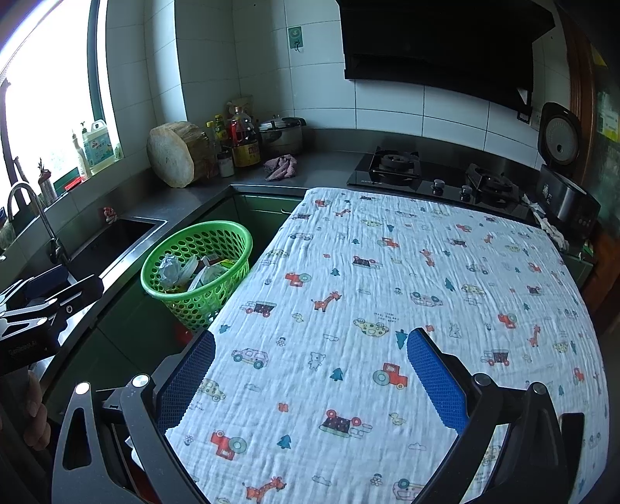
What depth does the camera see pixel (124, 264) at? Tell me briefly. 0.515 m or so.
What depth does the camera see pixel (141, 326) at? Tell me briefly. 0.559 m or so.
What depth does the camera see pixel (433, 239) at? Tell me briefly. 0.471 m or so.
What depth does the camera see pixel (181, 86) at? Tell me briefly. 0.707 m or so.
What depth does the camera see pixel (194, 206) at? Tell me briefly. 0.734 m or so.
